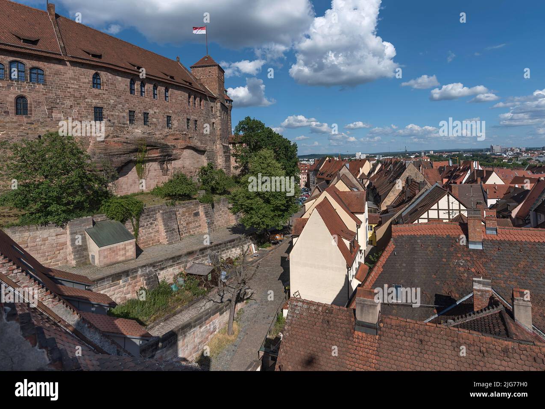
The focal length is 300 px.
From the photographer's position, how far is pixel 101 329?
346 inches

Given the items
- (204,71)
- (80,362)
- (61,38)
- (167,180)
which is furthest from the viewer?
(204,71)

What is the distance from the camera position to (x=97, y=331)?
7.91 meters

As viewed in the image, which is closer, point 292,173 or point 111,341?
point 111,341

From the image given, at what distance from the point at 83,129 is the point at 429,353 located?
2646 cm

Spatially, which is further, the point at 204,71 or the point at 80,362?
the point at 204,71

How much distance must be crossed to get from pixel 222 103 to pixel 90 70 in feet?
64.6

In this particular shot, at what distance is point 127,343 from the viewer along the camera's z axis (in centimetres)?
968

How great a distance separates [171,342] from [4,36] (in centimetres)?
2278

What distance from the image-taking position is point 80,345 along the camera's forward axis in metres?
5.42

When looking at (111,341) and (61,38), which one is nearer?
(111,341)

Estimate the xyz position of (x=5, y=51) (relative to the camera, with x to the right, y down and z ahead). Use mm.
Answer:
(-17491, -9984, 19736)

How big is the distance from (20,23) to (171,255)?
2000 centimetres

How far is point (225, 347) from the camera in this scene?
13.7 m

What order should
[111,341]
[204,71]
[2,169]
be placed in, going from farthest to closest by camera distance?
[204,71], [2,169], [111,341]

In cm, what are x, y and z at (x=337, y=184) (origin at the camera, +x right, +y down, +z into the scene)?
(579, -175, 2695)

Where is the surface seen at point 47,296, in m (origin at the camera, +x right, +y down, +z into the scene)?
(-5.42, 2.21, 7.25)

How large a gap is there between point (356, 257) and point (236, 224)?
18.0 meters

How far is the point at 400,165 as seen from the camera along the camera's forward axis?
4543 centimetres

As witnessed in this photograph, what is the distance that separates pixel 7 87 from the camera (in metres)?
19.9

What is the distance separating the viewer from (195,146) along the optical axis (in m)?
34.2

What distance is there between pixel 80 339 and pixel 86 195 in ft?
53.6

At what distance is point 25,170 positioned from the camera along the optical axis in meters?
16.7
